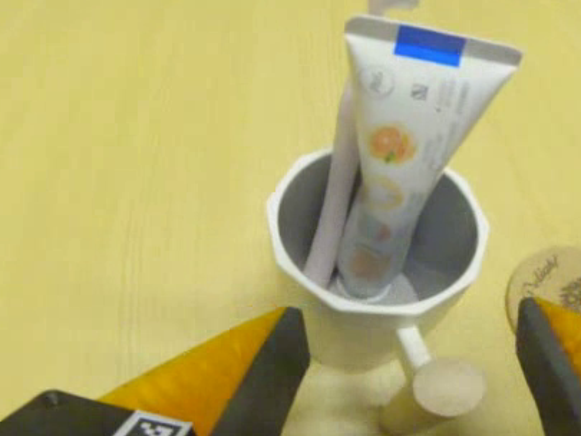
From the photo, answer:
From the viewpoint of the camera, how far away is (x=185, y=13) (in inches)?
17.45

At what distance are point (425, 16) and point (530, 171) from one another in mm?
258

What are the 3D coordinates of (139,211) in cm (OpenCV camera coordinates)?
(-10.3, -0.1, 30.4)

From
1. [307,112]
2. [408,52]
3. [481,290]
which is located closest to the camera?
[408,52]

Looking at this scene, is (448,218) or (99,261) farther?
(99,261)

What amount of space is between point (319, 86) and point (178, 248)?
19.9 centimetres

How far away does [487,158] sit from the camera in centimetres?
33.5

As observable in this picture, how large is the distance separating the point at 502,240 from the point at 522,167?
0.273ft

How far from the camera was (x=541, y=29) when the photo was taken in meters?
0.451

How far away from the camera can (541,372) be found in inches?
4.40

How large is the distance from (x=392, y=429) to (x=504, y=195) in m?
0.210

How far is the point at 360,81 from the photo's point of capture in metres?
0.135

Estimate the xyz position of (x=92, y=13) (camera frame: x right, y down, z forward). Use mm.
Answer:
(-241, -239, 442)

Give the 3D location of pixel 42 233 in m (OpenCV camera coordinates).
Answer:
(-0.175, 0.021, 0.290)

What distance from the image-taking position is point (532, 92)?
0.381 metres

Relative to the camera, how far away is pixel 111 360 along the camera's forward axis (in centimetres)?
24.8

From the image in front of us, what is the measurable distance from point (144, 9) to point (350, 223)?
0.408m

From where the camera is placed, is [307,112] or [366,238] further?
[307,112]

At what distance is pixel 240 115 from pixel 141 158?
89 mm

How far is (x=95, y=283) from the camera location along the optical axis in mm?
274

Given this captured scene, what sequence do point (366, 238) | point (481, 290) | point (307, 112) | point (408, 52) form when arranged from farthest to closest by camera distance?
point (307, 112)
point (481, 290)
point (366, 238)
point (408, 52)

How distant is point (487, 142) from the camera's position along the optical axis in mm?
344

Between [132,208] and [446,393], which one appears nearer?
[446,393]
